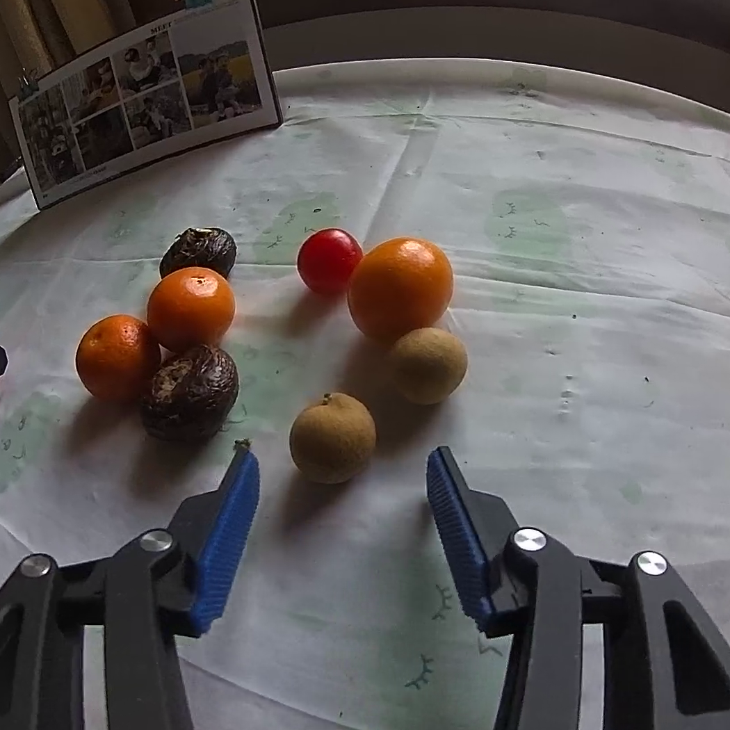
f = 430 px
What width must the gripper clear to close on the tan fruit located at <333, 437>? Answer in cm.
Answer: About 2.7 cm.
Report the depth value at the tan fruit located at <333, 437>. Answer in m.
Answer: It's 0.121 m away.
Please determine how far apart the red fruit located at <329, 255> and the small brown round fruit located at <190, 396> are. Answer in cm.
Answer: That's roughly 8.2 cm.
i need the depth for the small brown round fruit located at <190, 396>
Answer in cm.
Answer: The small brown round fruit located at <190, 396> sits about 13.8 cm away.
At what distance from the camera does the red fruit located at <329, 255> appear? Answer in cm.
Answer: About 17.7 cm.
